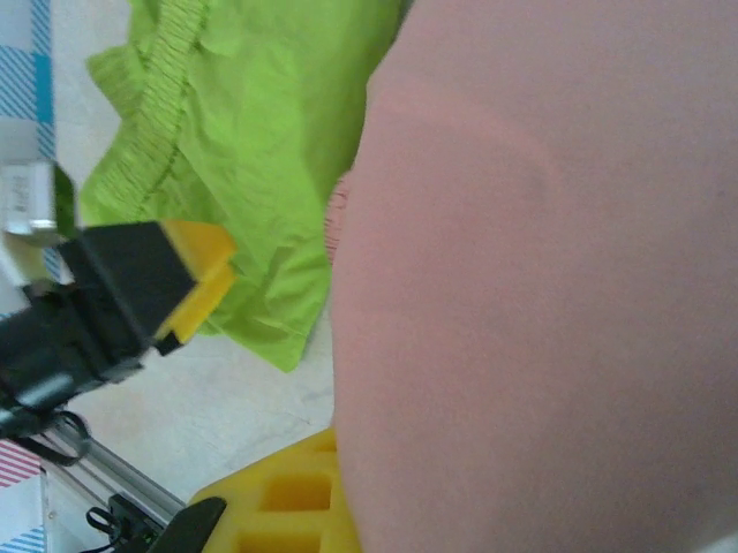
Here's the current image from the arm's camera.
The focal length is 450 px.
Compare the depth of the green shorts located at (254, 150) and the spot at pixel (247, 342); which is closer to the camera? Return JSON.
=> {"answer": "green shorts located at (254, 150)"}
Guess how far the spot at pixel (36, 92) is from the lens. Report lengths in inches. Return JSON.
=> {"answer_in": 23.8}
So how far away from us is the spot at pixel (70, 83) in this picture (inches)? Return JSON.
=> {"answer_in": 20.5}
